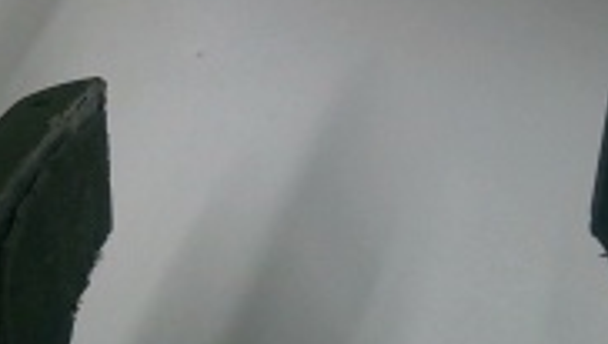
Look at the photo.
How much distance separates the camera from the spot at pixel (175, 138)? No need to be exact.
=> The depth is 15 centimetres.
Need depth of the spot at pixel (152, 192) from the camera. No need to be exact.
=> Around 15 centimetres.
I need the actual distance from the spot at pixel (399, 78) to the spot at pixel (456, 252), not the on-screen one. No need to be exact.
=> Just about 4 centimetres.
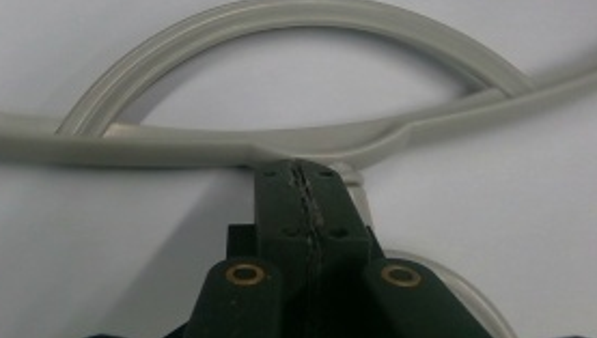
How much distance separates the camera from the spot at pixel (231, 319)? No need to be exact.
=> The depth is 6 centimetres.
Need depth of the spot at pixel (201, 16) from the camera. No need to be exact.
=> Around 12 centimetres.
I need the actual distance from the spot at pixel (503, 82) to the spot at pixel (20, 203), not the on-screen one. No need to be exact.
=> Just about 14 centimetres.
